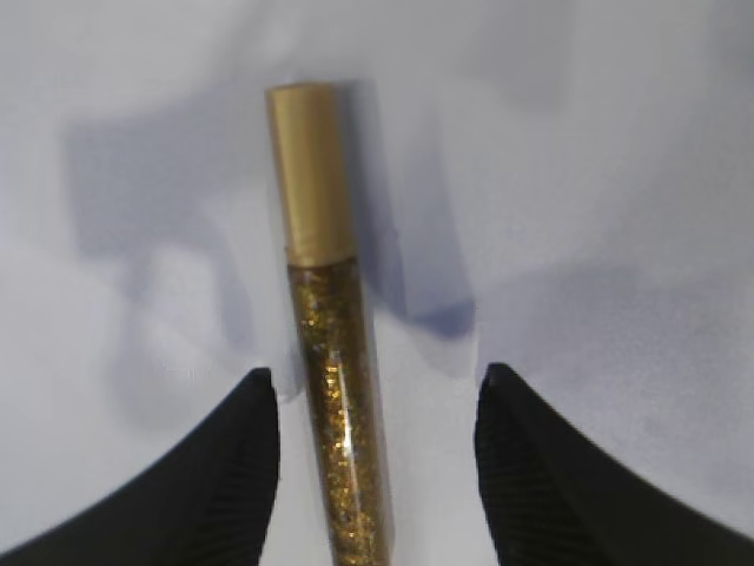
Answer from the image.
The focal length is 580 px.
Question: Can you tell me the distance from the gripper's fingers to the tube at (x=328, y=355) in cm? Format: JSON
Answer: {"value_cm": 1.3}

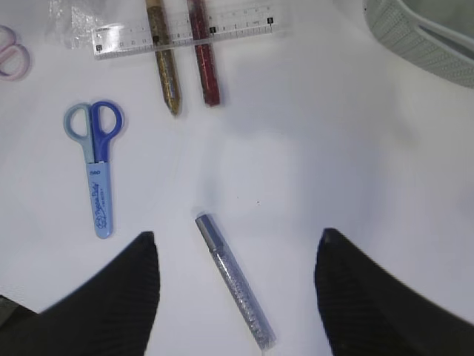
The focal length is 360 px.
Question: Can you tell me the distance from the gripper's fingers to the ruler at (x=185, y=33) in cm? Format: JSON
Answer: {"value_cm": 25.2}

